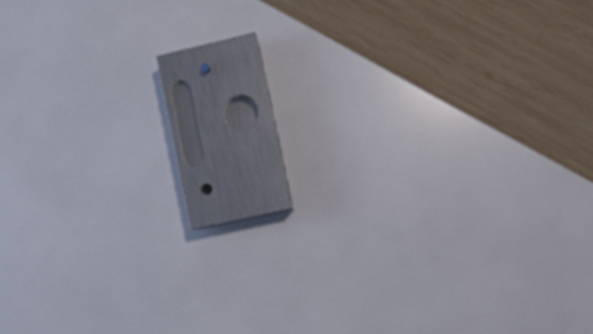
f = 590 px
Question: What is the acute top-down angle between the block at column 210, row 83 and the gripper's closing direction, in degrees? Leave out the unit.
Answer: 79

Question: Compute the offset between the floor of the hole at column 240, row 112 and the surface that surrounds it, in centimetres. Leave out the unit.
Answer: 1

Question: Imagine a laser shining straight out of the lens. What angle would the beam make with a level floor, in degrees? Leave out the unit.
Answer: 83

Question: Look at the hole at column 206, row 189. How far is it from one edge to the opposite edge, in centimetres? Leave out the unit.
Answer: 1

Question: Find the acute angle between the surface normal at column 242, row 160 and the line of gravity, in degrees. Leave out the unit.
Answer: 0

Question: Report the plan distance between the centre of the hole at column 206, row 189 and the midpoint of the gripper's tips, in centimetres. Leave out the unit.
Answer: 11

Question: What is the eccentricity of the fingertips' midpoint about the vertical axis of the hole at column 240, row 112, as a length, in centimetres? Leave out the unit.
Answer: 16

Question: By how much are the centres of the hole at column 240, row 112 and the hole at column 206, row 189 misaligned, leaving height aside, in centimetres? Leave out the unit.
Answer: 7

